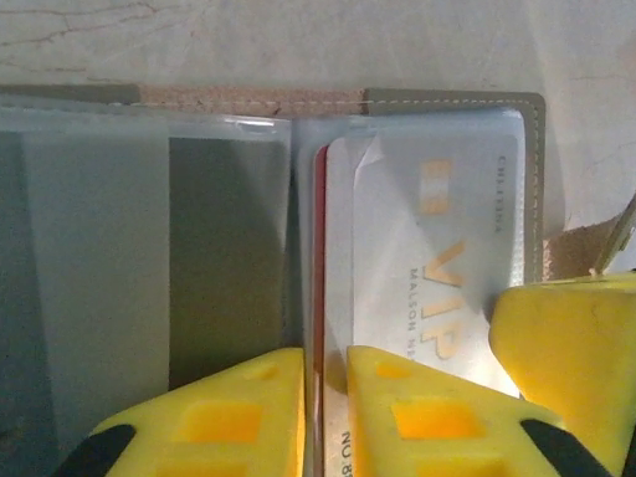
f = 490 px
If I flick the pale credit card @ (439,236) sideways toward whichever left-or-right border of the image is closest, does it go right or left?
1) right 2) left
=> 1) right
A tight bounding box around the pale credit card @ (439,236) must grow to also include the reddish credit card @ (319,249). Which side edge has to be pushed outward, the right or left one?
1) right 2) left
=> 2) left
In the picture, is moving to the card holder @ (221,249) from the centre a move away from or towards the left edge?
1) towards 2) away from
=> 1) towards
